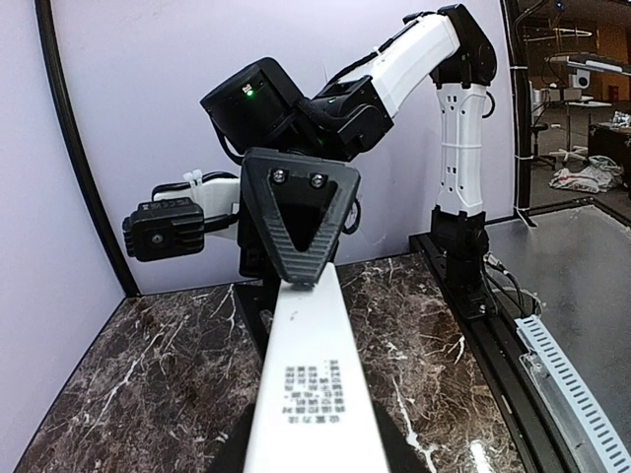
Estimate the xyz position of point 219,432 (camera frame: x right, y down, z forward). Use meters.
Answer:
(-0.115, 0.253, 0.383)

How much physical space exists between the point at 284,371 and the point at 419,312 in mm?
480

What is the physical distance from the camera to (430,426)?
13.18 inches

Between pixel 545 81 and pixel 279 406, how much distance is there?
842 mm

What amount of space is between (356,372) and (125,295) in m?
0.886

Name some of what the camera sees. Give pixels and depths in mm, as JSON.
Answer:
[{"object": "remote", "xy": [314, 395], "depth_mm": 77}]

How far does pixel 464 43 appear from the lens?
348 millimetres

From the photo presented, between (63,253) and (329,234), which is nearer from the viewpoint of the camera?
(329,234)

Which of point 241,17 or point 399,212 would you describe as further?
point 399,212

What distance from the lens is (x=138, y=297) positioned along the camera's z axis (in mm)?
750

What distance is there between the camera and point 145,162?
0.697 m

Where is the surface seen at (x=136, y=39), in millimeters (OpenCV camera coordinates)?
(-368, -426, 577)

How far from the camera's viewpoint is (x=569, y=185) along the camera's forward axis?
245.9 cm

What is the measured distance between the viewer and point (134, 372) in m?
0.506

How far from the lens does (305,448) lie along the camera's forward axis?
61 millimetres

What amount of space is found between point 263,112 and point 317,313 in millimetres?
182

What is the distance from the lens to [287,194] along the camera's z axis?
0.604ft

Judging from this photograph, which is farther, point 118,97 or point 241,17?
point 118,97
